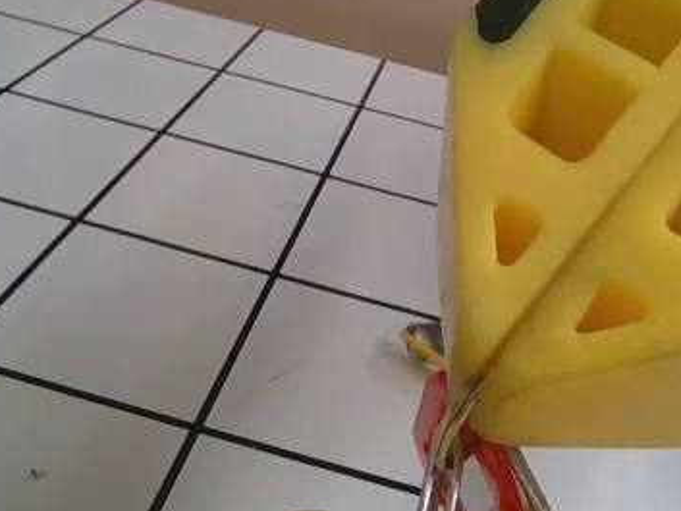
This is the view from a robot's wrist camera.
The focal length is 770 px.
Prompt: How much distance lies between the point at (660, 234) and the point at (116, 496), point to point? I need it in inches. A rough figure will do.
Response: 9 in

Prompt: Which is at a greater distance from the camera, the point at (660, 234) or the point at (267, 303)?
Response: the point at (267, 303)

Prompt: Under 6 in from the camera, the point at (566, 500)?
Response: no

Prompt: camera distance: the point at (89, 492) less than the point at (573, 384)?
Response: no

Prompt: how far away is the point at (205, 392) from the camera in this shot
I need it in inches. A rough figure will do.
Response: 12 in

